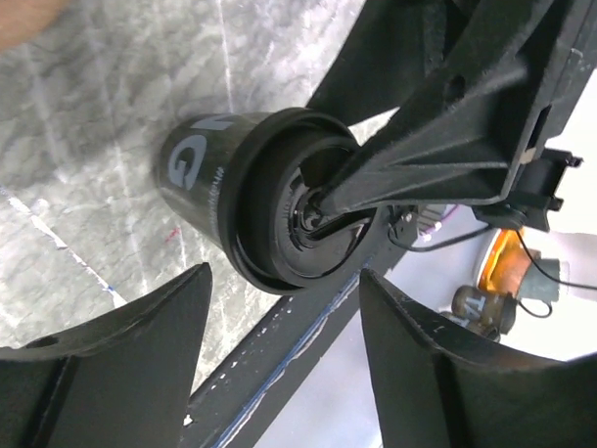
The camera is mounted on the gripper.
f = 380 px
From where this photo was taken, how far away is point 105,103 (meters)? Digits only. 0.193
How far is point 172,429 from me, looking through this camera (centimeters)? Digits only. 10.7
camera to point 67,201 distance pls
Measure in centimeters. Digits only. 19.4
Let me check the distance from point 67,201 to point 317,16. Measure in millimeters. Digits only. 208
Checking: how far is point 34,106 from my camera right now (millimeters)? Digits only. 172
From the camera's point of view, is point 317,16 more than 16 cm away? yes
